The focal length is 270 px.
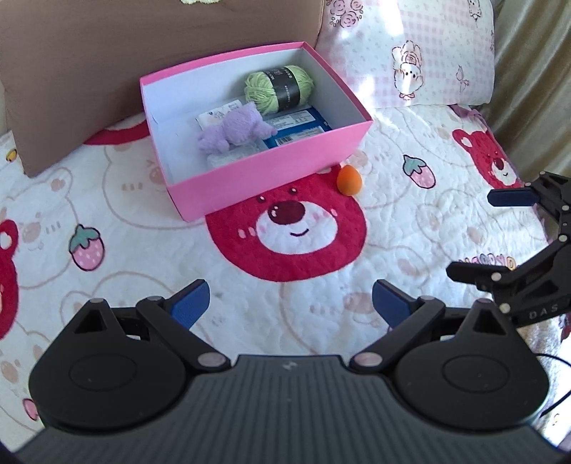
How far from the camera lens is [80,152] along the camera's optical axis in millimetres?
359

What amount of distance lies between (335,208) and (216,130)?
21.2 centimetres

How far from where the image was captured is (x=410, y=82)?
48.7 cm

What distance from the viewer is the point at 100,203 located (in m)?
0.34

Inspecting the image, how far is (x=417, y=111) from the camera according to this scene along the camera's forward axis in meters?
0.53

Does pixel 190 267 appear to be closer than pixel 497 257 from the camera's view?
Yes

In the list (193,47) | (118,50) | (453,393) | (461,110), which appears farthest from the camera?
(461,110)

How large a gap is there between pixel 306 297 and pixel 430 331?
0.28 metres

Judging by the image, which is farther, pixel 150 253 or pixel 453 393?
pixel 150 253

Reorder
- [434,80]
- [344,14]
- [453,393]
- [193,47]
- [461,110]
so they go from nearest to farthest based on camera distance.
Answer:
1. [453,393]
2. [193,47]
3. [344,14]
4. [434,80]
5. [461,110]

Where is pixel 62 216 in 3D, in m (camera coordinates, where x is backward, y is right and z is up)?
(-0.314, -0.362, 0.006)

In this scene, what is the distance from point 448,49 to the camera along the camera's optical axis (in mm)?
470

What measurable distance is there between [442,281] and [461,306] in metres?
0.06

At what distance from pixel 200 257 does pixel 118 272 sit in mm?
123

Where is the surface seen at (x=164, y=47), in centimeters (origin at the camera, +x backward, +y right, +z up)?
(-31.9, -19.4, 27.0)

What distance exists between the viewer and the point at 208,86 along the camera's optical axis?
1.279 ft

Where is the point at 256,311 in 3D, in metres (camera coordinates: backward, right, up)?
(-0.321, -0.040, -0.116)

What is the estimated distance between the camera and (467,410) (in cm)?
3.6

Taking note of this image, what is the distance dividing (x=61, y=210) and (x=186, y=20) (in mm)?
363

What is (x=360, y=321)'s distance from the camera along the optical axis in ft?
1.08

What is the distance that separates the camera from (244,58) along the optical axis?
37.1 cm

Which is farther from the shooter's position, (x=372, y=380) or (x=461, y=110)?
(x=461, y=110)

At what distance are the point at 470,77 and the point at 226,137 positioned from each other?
680 mm
